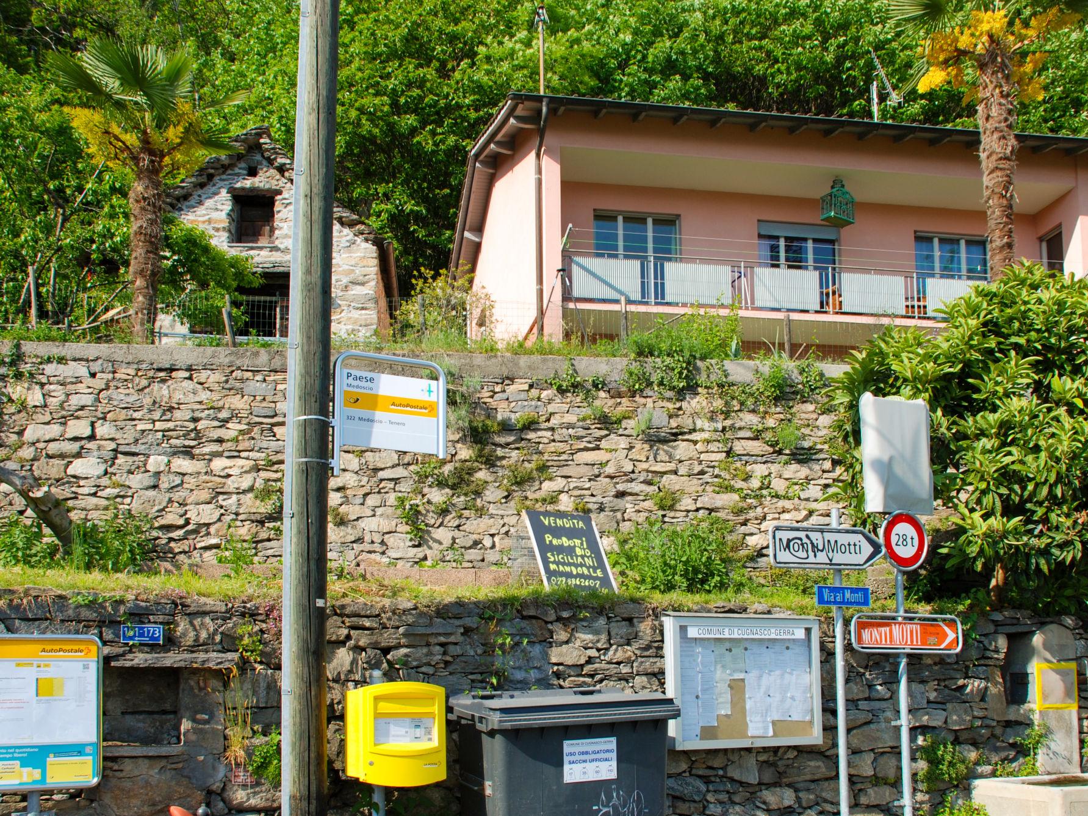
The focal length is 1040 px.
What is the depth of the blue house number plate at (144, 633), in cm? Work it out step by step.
Endpoints: (120, 633), (164, 635)
Real size ≈ 25.1 cm
Size in the image = √((164 - 120)² + (635 - 633)²) = 44 px
Distance = focal length × real size / size in the image = 1040 × 25.1 / 44 = 593.3 cm
